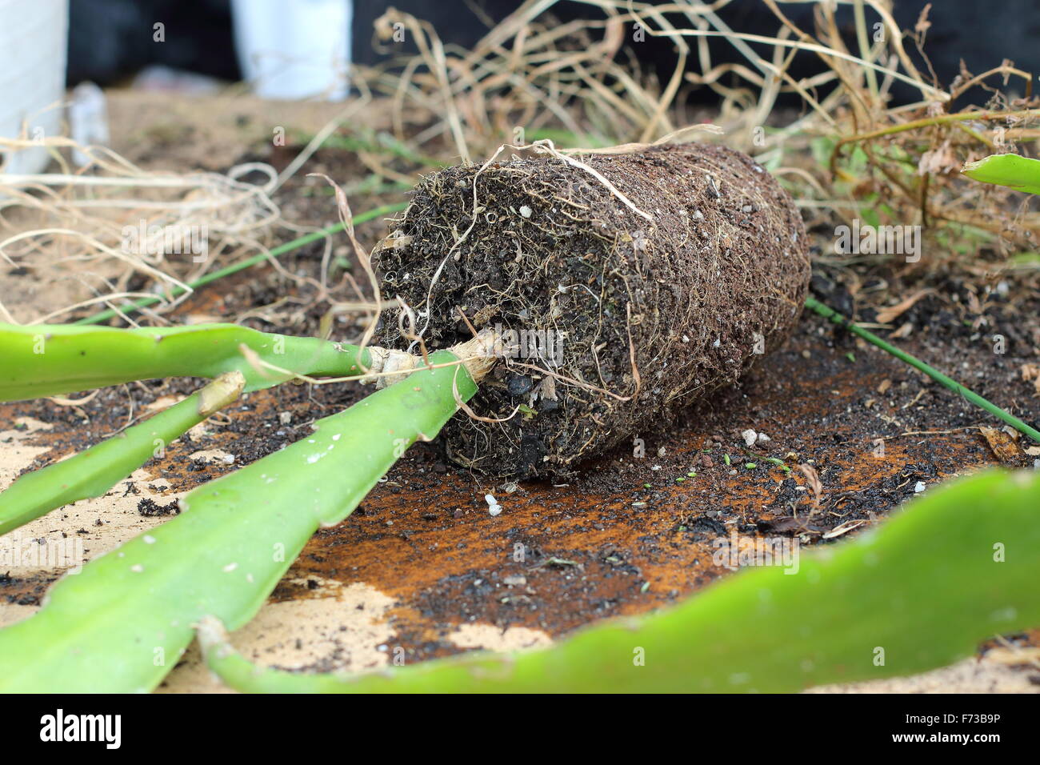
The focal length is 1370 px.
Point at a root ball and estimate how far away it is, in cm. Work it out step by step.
Pixel: (595, 290)
Opposite edges: (377, 340), (804, 244)
Size in the image = sqrt((804 - 377)**2 + (340 - 244)**2) = 438 px
Real size ~ 11.0 cm
Distance from the camera = focal length * real size / size in the image = 1370 * 11.0 / 438 = 34.4 cm
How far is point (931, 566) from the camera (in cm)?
24.8
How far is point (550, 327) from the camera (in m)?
0.34
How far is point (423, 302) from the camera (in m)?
0.35
